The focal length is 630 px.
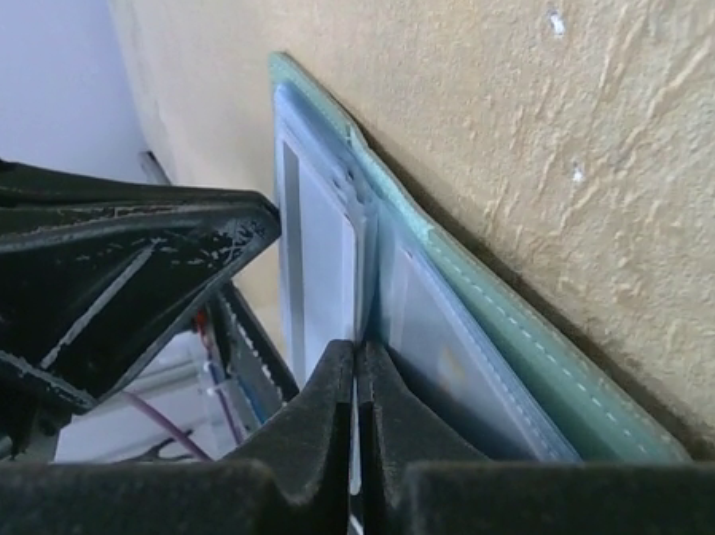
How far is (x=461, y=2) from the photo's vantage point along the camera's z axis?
3.89 inches

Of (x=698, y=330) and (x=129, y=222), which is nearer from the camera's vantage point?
(x=698, y=330)

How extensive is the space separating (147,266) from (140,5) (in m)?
0.318

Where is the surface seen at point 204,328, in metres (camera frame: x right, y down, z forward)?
(-0.130, 0.052, 0.532)

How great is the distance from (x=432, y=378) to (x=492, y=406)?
0.068 feet

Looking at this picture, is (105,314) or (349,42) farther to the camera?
(105,314)

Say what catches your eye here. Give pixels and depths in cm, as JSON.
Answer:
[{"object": "striped card", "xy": [320, 247], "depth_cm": 15.6}]

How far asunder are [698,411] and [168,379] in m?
0.860

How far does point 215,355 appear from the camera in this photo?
0.546 metres

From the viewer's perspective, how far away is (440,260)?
111 millimetres

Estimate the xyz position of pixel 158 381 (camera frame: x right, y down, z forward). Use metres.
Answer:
(-0.276, 0.158, 0.861)

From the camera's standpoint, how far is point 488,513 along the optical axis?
3.2 cm

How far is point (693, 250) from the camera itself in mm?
71

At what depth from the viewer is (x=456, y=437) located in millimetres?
87

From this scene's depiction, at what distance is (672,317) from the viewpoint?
7.6 centimetres

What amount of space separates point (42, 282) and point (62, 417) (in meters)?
0.045

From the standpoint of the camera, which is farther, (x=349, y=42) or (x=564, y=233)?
(x=349, y=42)

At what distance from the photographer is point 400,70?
123 mm
